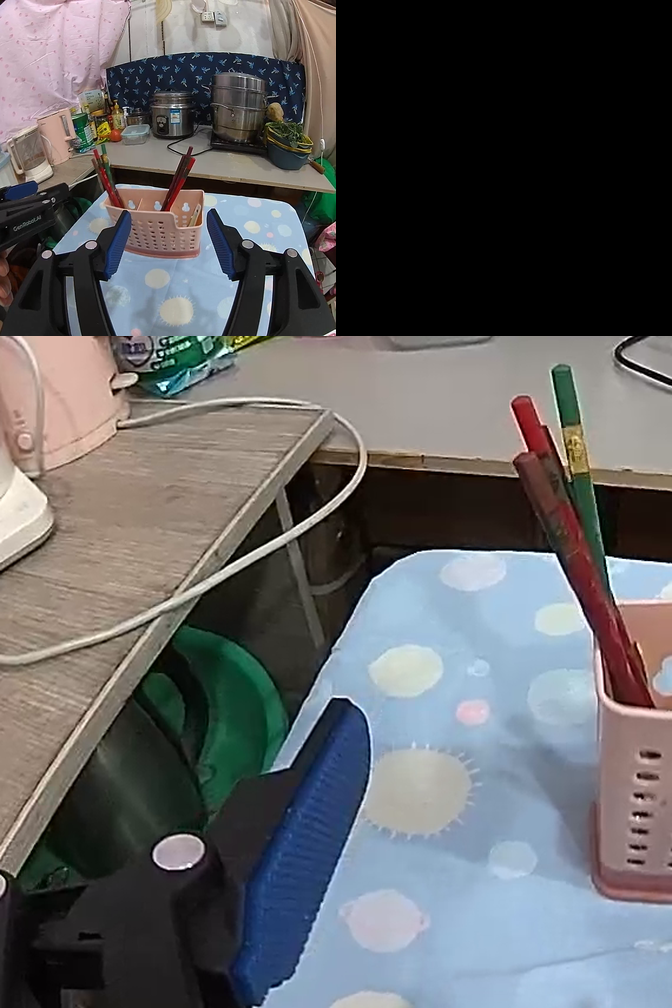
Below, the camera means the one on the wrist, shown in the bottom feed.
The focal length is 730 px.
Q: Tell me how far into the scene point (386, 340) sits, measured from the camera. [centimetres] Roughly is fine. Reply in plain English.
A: The z-distance from the camera to point (386, 340) is 76 cm.
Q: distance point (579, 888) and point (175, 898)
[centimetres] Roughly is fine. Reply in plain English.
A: The Euclidean distance from point (579, 888) to point (175, 898) measures 31 cm.
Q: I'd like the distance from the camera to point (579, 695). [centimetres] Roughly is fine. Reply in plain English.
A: The range from the camera to point (579, 695) is 42 cm.
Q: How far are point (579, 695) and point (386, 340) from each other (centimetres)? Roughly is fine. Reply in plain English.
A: The real-world distance between point (579, 695) and point (386, 340) is approximately 52 cm.
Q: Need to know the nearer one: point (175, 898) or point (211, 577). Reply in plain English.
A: When point (175, 898) and point (211, 577) are compared by distance to the camera, the closer is point (175, 898).
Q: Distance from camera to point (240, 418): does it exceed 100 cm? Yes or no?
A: no
